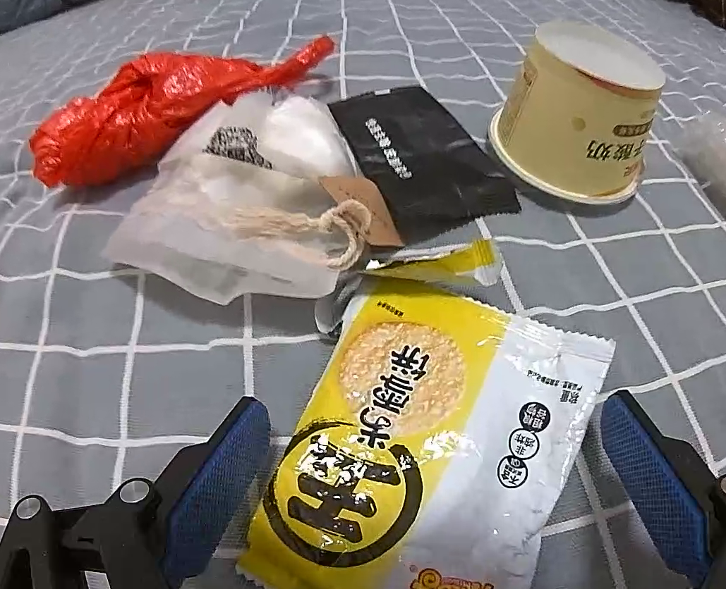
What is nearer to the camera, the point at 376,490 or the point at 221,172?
the point at 376,490

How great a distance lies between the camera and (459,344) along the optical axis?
0.13 metres

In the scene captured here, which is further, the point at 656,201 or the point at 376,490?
the point at 656,201

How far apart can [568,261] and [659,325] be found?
0.152 ft

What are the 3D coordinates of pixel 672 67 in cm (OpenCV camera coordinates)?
(30.4, -23.5, 31.3)

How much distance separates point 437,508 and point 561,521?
37 millimetres

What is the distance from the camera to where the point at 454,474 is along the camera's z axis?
0.354ft

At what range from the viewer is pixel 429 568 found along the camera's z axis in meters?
0.09

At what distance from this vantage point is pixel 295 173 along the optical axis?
160mm

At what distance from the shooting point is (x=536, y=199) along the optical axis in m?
0.19

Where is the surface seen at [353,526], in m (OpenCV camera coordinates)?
(-0.004, 0.060, 0.101)

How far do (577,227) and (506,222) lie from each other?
3.5 centimetres

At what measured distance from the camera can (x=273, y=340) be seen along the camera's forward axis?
0.15 metres

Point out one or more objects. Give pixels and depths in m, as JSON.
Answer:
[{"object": "yellow snack bag", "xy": [422, 458], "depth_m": 0.111}]

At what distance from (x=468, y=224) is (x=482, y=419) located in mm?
89

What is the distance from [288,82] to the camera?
8.62 inches

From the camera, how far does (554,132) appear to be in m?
0.17

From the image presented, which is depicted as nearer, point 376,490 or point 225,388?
point 376,490
